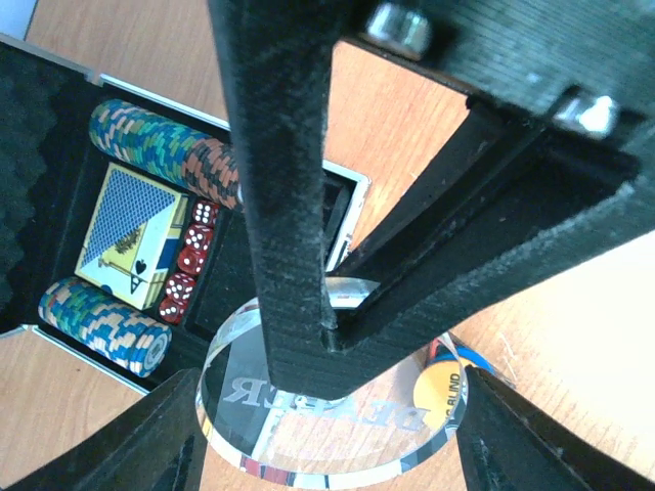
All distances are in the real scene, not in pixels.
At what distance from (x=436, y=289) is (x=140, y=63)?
1.078 feet

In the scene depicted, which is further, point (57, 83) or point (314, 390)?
point (57, 83)

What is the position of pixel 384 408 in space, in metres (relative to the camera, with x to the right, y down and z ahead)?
(0.014, 0.037, 0.090)

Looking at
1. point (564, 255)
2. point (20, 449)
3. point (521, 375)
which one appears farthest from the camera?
point (20, 449)

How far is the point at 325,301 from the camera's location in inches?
2.75

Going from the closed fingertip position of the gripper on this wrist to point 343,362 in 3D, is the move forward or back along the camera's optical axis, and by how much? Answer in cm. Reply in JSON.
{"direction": "back", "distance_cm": 2.3}

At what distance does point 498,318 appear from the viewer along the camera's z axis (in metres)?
0.259

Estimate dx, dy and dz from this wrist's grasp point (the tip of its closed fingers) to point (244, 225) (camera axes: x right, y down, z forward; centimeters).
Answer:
(-5.9, -5.0, 19.4)

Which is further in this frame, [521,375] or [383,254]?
[521,375]

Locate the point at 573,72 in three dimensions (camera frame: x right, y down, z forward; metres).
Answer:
(0.024, -0.017, 0.039)

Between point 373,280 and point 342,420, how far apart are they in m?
0.035

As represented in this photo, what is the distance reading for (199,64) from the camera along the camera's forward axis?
29.5 cm

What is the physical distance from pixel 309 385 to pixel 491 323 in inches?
8.51

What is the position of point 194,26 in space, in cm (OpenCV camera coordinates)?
(-9.5, -16.3, 29.3)

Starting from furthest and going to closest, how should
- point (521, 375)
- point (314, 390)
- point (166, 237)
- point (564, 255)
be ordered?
point (166, 237), point (521, 375), point (314, 390), point (564, 255)

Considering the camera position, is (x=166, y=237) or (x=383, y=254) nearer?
(x=383, y=254)

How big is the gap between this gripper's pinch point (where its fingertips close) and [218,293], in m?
0.220

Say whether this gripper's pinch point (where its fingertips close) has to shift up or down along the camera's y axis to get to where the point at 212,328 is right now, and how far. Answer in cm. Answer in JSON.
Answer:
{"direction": "down", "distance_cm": 2.8}

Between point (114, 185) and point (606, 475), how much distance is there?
12.37 inches

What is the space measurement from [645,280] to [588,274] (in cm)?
3.0

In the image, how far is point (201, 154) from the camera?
0.831 ft

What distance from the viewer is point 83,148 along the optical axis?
0.916 feet

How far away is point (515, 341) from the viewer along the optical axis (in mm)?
258

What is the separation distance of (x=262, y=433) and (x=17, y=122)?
269 mm

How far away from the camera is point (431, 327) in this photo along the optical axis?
0.066 metres

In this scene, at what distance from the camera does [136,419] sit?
6.8 centimetres

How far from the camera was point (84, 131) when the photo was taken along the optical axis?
10.89 inches
